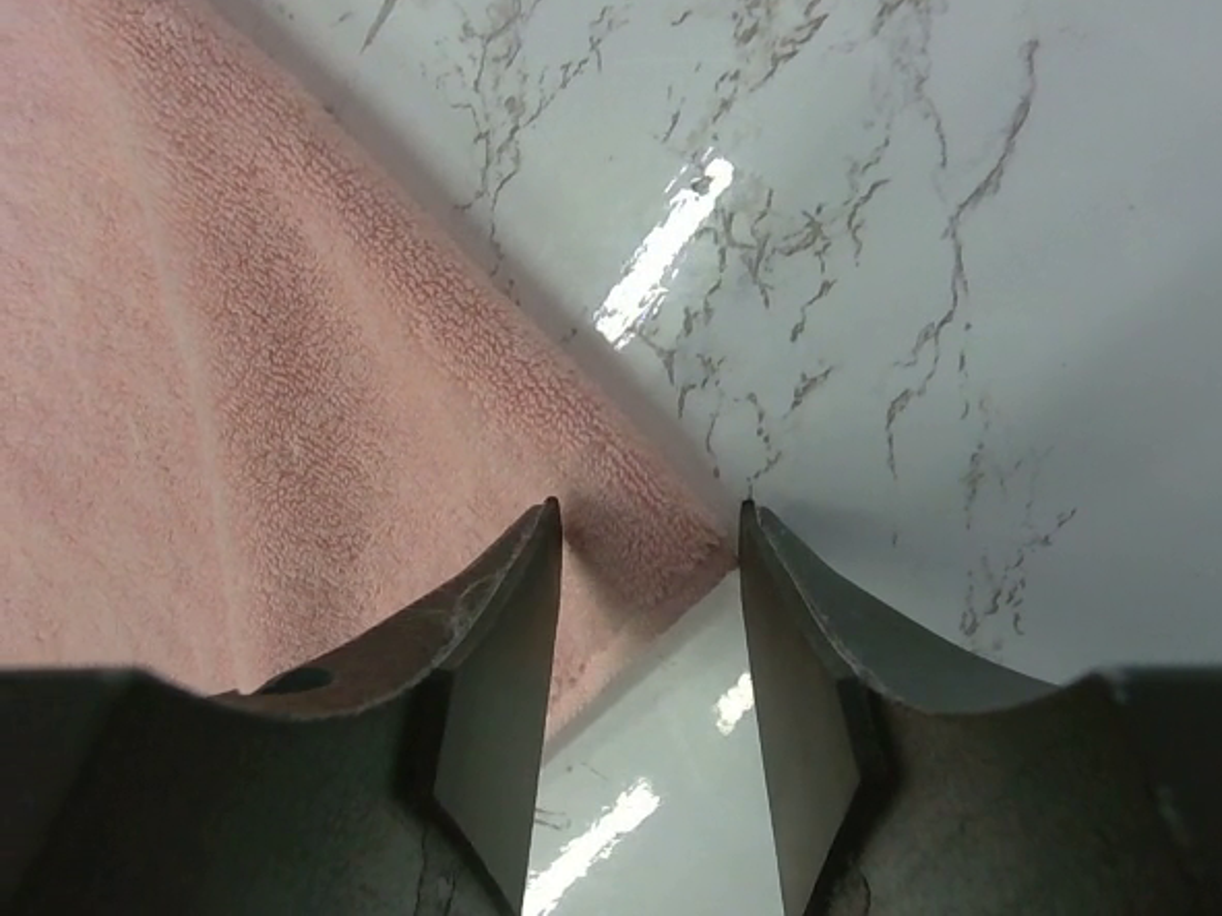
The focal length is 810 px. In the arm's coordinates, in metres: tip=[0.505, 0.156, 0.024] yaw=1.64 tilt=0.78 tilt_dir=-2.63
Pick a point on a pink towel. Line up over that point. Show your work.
Pink towel: at (282, 410)
Spot straight below the gripper: (655, 528)
Offset right in the image ~ -0.084 m
Offset up in the image ~ 0.020 m
Image right, in the arm's axes = (cos(yaw), sin(yaw)) = (cos(1.64), sin(1.64)) = (-0.069, 0.998)
Image up, in the arm's axes = (-sin(yaw), cos(yaw)) = (-0.998, -0.069)
Move = offset right * image right + offset up * image up = -0.084 * (-0.069, 0.998) + 0.020 * (-0.998, -0.069) = (-0.014, -0.085) m
Target = tip + move = (0.505, 0.156) + (-0.014, -0.085) = (0.491, 0.071) m
Length of the move = sqrt((-0.014)**2 + (-0.085)**2) = 0.086 m
Already lined up (within 0.02 m)? 0.086 >= 0.02, so no
